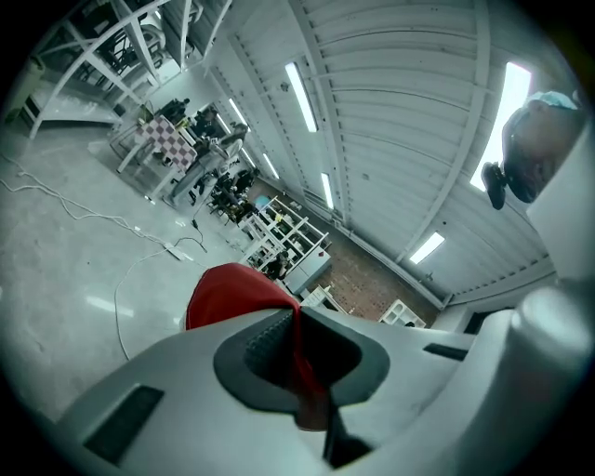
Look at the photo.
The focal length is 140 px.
3D distance between pixel column 395, row 220 and pixel column 229, row 259: 3.41 metres
pixel column 395, row 220 vs pixel column 182, row 228 closest: pixel column 182, row 228
pixel column 396, row 305 distance to camera: 2.91 metres
straight-line distance pixel column 182, row 228 to pixel column 344, row 227: 4.24 metres
pixel column 318, row 269 or pixel column 229, row 259 in front: pixel column 229, row 259
measured depth of pixel column 173, row 257: 1.00 metres
